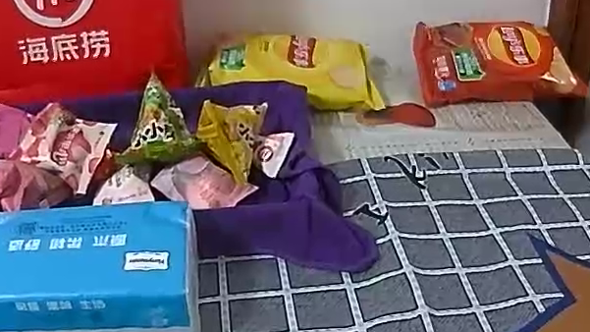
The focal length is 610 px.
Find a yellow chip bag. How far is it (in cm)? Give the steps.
Pixel: (295, 64)
Edges: (206, 64), (375, 79)
Size in pixels = sqrt((375 - 206)^2 + (79 - 64)^2) = 170 px
True size ≈ 17.5 cm
Depth = focal length * true size / size in pixels = 610 * 17.5 / 170 = 62.8 cm
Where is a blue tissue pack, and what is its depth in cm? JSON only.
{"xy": [77, 286], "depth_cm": 34.1}
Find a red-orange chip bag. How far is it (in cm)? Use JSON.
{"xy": [495, 64], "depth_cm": 62.5}
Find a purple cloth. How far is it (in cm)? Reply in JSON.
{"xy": [298, 226], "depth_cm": 42.5}
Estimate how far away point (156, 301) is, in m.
0.34
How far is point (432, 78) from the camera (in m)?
0.63
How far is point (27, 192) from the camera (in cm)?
44.0
